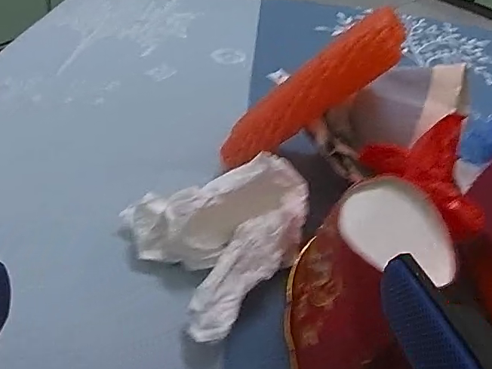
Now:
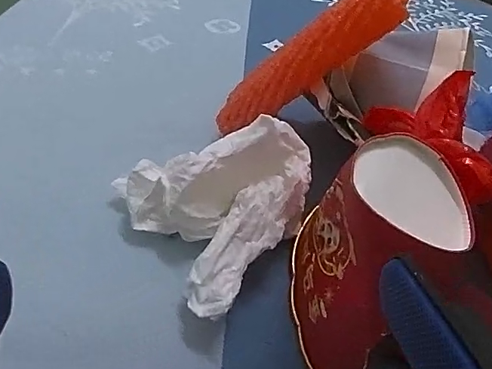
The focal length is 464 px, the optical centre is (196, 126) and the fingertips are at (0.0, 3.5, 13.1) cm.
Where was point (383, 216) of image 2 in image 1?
[369, 254]
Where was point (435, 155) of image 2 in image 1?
[424, 196]
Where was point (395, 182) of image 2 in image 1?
[382, 223]
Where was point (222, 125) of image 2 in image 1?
[226, 157]
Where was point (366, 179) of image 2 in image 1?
[354, 219]
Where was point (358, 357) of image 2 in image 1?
out of view
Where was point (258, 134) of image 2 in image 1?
[257, 172]
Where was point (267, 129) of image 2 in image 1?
[265, 166]
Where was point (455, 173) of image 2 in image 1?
[442, 213]
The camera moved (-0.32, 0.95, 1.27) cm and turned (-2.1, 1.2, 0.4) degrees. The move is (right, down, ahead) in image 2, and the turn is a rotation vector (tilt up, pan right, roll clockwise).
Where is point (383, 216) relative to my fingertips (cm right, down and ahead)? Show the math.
Same point in image 1: (369, 254)
Lens distortion: significant, but it mostly cancels in the depth
Without the rotation = (369, 254) rotated by (2.1, -1.2, -0.4) degrees = (357, 234)
Shift in x = 357 − 383 = -26 px
Pixels from centre = 357 − 196 = 161 px
Depth = (focal length × move right − pixels from centre × move ahead) / shift = (464 × (-0.32) − 161 × 1.27) / (-26) = (-148.48 − 204.47) / (-26) = -352.95 / (-26) = 13.6 cm
Right of the camera ≈ 5.9 cm
Down from the camera ≈ 2.8 cm
Offset = (right, down, depth) − fingertips = (5.9, 2.8, 13.6) − (0.0, 3.5, 13.1) = (5.9, -0.7, 0.5) cm
Is that point where the fingertips would close? no
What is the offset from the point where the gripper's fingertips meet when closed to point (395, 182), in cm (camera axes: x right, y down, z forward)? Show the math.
Same point in image 1: (382, 223)
Lens distortion: significant, but it mostly cancels in the depth
Without the rotation = (382, 223) rotated by (2.1, -1.2, -0.4) degrees = (370, 203)
Shift in x = 370 − 395 = -25 px
Pixels from centre = 370 − 196 = 174 px
Depth = (focal length × move right − pixels from centre × move ahead) / shift = (464 × (-0.32) − 174 × 1.27) / (-25) = (-148.48 − 220.98) / (-25) = -369.46 / (-25) = 14.8 cm
Right of the camera ≈ 6.8 cm
Down from the camera ≈ 1.9 cm
Offset = (right, down, depth) − fingertips = (6.8, 1.9, 14.8) − (0.0, 3.5, 13.1) = (6.8, -1.6, 1.7) cm
Is that point where the fingertips would close? no
